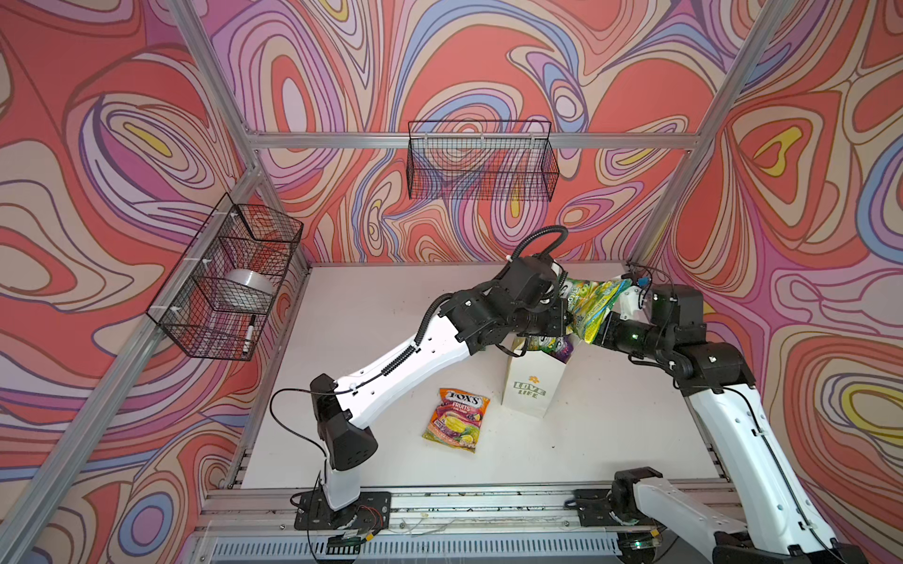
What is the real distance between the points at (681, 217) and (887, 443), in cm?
68.8
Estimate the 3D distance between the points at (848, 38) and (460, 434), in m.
1.052
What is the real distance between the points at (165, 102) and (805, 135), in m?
1.245
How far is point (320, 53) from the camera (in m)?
0.794
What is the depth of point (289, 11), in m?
0.736
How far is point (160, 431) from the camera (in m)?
0.653
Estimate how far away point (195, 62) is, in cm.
75.7
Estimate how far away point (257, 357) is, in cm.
98.4
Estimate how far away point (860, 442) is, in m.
0.568
